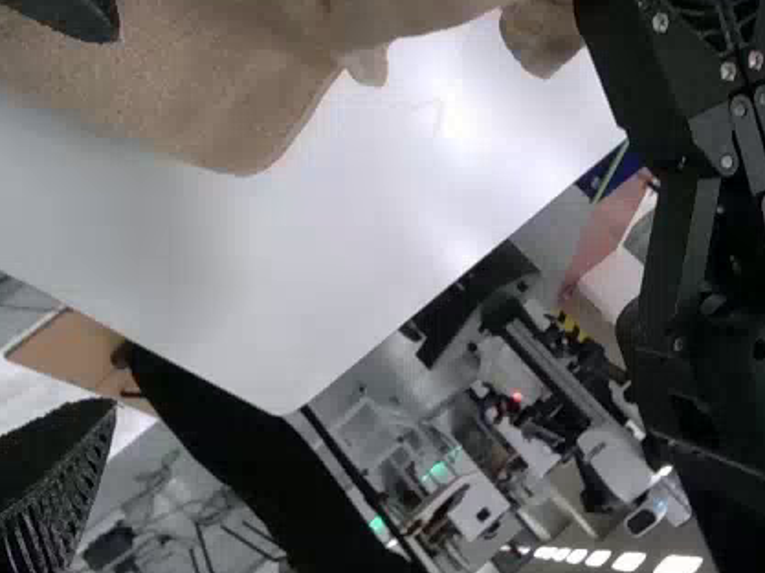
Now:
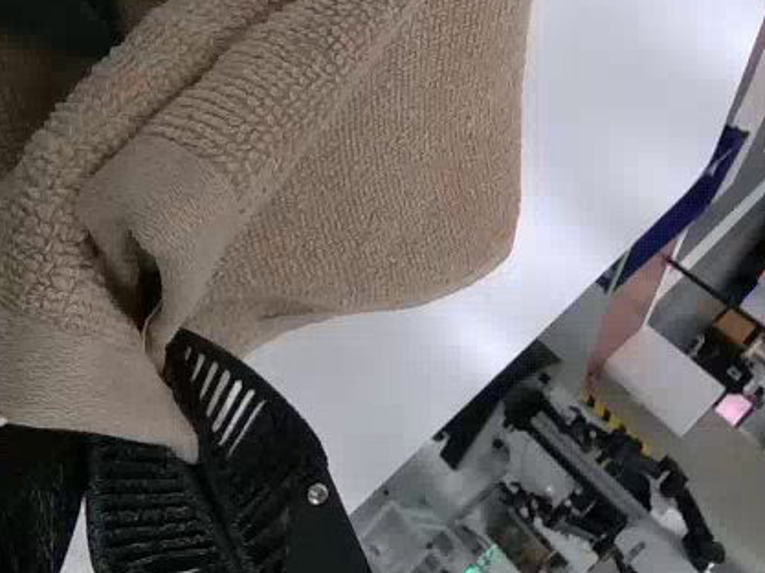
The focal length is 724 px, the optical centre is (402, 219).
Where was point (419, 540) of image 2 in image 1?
[390, 435]
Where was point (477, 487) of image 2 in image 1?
[447, 392]
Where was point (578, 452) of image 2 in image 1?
[549, 358]
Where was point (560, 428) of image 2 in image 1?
[533, 335]
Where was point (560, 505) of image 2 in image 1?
[528, 407]
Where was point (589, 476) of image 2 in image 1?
[558, 381]
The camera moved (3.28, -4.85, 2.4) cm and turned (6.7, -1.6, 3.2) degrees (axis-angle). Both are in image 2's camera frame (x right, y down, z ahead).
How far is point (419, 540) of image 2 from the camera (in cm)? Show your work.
In image 1: (390, 435)
Lens distortion: small
Without the rotation = (390, 435) rotated by (-6.7, 1.6, -3.2) degrees = (425, 531)
Disparity in y = 531 - 540 = -9 px, too small to triangulate
Estimated depth: about 391.3 cm
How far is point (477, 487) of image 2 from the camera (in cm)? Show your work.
In image 1: (447, 392)
Lens distortion: small
Without the rotation = (447, 392) rotated by (-6.7, 1.6, -3.2) degrees = (482, 481)
Disparity in y = 481 - 487 = -6 px, too small to triangulate
Estimated depth: about 551.8 cm
